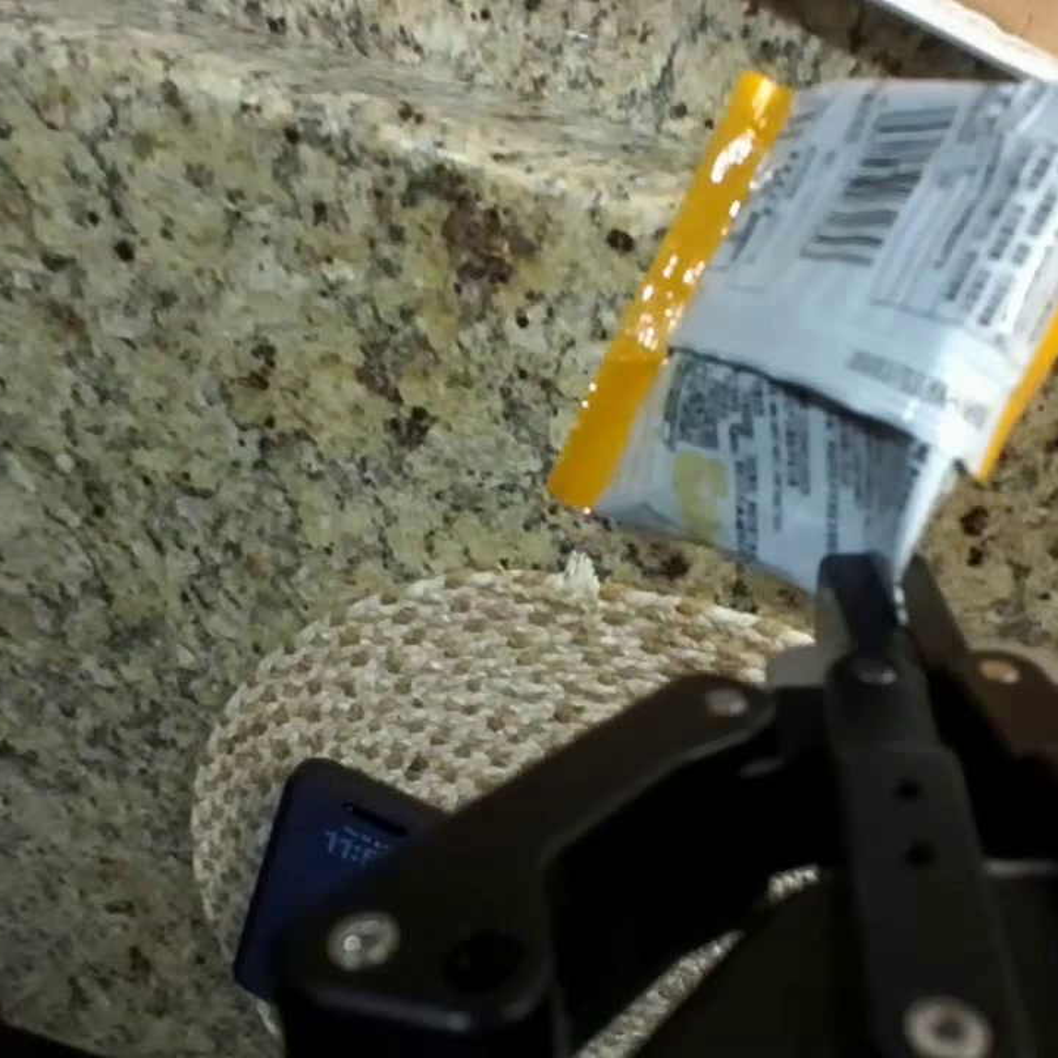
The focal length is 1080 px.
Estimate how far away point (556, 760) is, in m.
0.110
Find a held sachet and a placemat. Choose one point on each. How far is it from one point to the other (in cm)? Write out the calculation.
Held sachet: pixel (916, 266), depth ≈ 15.3 cm
Placemat: pixel (403, 689), depth ≈ 39.0 cm
Difference in the image plane ≈ 16.6 cm
Depth difference = 39.0 - 15.3 = 23.7 cm
Total distance = sqrt(difference in the image plane^2 + depth difference^2) = sqrt(16.6^2 + 23.7^2) = 28.9 cm
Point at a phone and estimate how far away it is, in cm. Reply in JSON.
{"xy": [313, 844], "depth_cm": 41.7}
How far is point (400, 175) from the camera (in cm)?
30.1
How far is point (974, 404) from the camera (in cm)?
14.4
